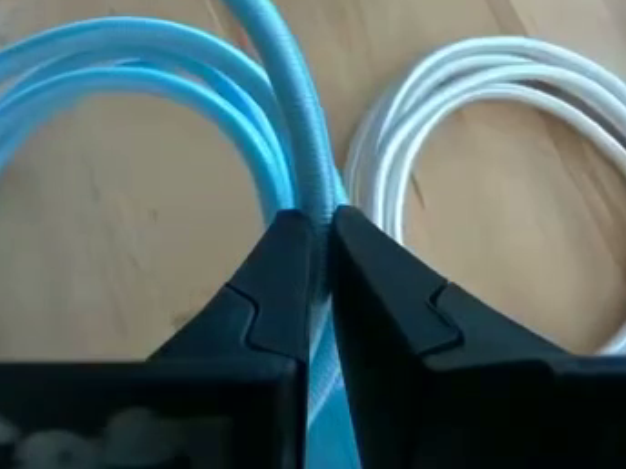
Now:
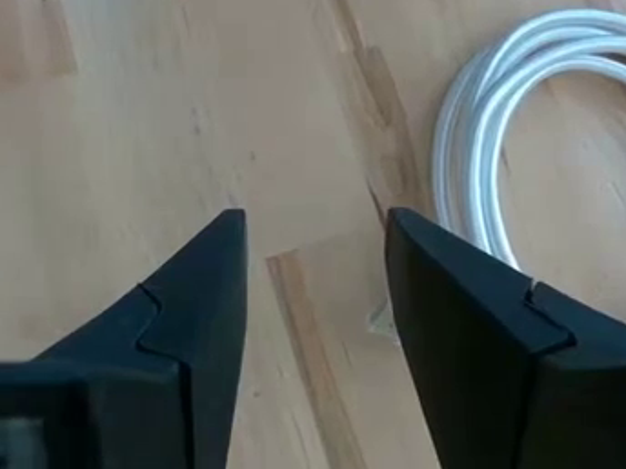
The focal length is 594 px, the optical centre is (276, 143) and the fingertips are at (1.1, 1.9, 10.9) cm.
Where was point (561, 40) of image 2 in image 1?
[471, 70]
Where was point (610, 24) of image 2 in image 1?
[522, 50]
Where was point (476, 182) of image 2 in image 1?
[379, 214]
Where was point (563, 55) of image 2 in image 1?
[474, 84]
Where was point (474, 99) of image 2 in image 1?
[379, 133]
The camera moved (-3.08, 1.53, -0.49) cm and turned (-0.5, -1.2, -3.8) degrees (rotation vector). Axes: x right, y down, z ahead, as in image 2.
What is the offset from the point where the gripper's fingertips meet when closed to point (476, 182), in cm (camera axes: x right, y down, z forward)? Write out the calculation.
Same point in image 1: (379, 214)
Lens distortion: small
With the camera's turn undone = (379, 214) rotated by (0.5, 1.2, 3.8) degrees = (387, 216)
Disparity in x = 387 - 476 = -89 px
Pixels from centre = 387 - 276 = 111 px
Depth = (focal length * move right - pixels from centre * move ahead) / disparity = (594 * (-3.08) - 111 * (-0.49)) / (-89) = (-1829.52 - (-54.39)) / (-89) = -1775.13 / (-89) = 19.9 cm
Right of the camera = (x - centre x) * depth / focal length = (476 - 276) * 19.9 / 594 = 6.7 cm
Down from the camera = (y - centre y) * depth / focal length = (182 - 143) * 19.9 / 594 = 1.3 cm
Offset = (right, down, depth) - fingertips = (6.7, 1.3, 19.9) - (1.1, 1.9, 10.9) = (5.6, -0.6, 9.0) cm
Would the fingertips close on that exact spot? no
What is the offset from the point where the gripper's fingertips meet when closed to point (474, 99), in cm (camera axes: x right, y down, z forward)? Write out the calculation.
Same point in image 1: (379, 133)
Lens distortion: small
With the camera's turn undone = (379, 133) rotated by (0.5, 1.2, 3.8) degrees = (392, 135)
Disparity in x = 392 - 474 = -82 px
Pixels from centre = 392 - 276 = 116 px
Depth = (focal length * move right - pixels from centre * move ahead) / disparity = (594 * (-3.08) - 116 * (-0.49)) / (-82) = (-1829.52 - (-56.84)) / (-82) = -1772.68 / (-82) = 21.6 cm
Right of the camera = (x - centre x) * depth / focal length = (474 - 276) * 21.6 / 594 = 7.2 cm
Down from the camera = (y - centre y) * depth / focal length = (99 - 143) * 21.6 / 594 = -1.6 cm
Offset = (right, down, depth) - fingertips = (7.2, -1.6, 21.6) - (1.1, 1.9, 10.9) = (6.1, -3.5, 10.7) cm
Would the fingertips close on that exact spot? no
